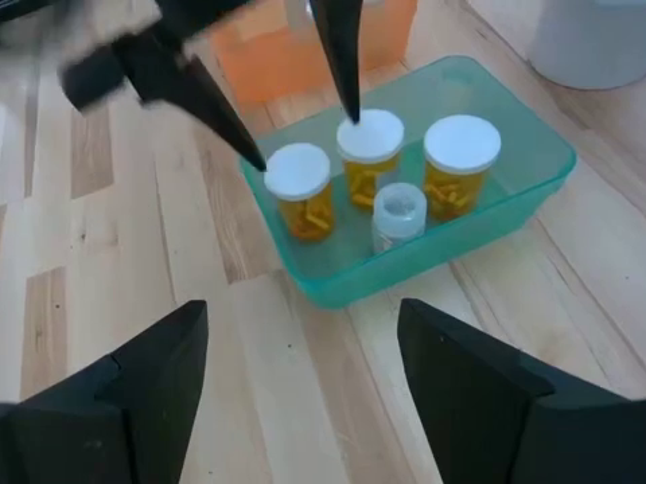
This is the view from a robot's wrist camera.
1. is the round white cap located at (370, 139) more right than the gripper fingers
Write 1 for yes and 0 for no.
1
2. Q: how far are the fingertips from the orange bin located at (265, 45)? Roughly is fine.
Roughly 33 cm.
3. Teleop check — nudging the hand 8.6 cm forward, would it still be short of the round white cap located at (370, 139)? Write 1 for yes and 0 for no.
1
4. Quick one: in the hand's frame, is the round white cap located at (370, 139) up or down from the tool line, and how far? Roughly is fine.
Looks like 2 cm up.
